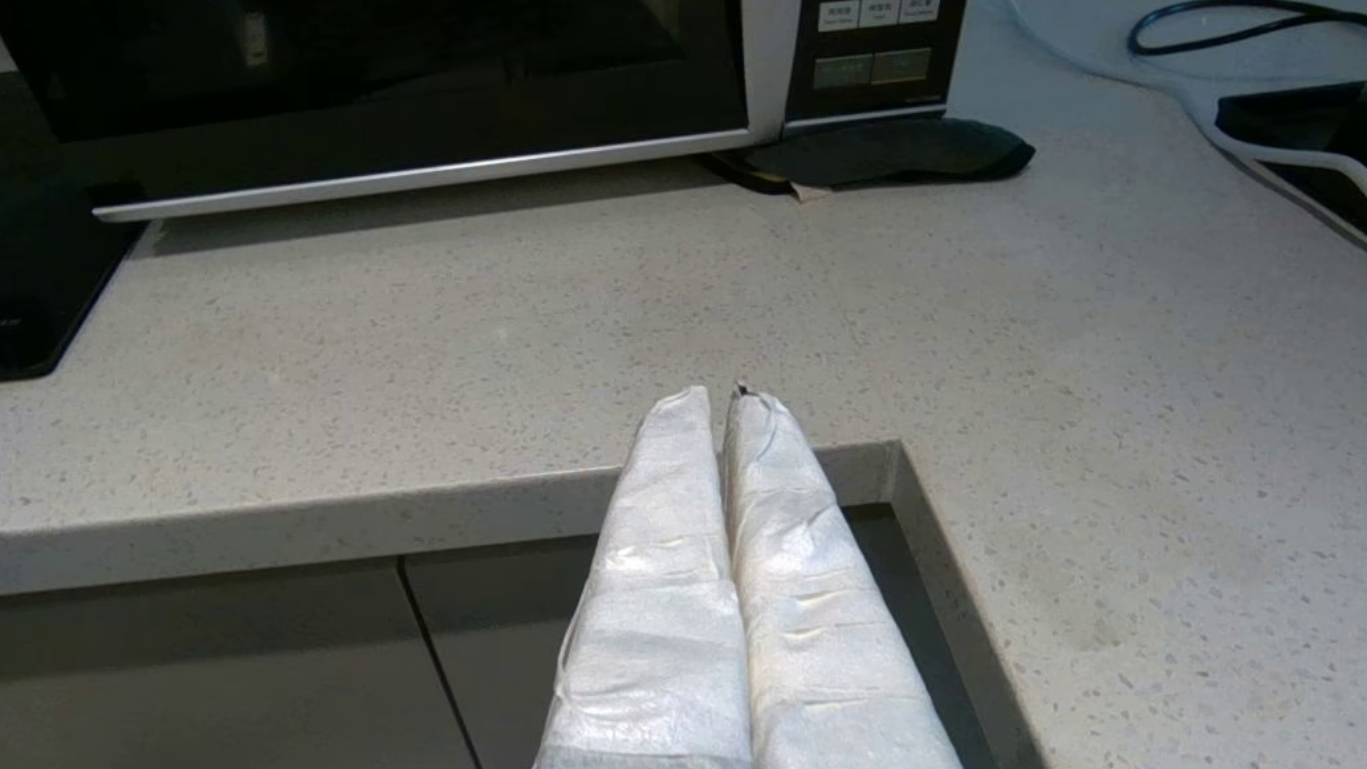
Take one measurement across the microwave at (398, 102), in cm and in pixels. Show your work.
Real size ≈ 48.1 cm
Edges: (37, 102), (944, 102)
Size in the image = 944 - 37 = 907 px
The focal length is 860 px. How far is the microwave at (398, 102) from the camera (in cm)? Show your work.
Depth = focal length * real size / size in the image = 860 * 48.1 / 907 = 45.6 cm
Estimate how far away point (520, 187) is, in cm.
52.6
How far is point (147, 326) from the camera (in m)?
0.44
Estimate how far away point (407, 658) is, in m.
0.41
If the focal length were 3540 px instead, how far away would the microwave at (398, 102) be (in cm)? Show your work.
Depth = focal length * real size / size in the image = 3540 * 48.1 / 907 = 187.7 cm
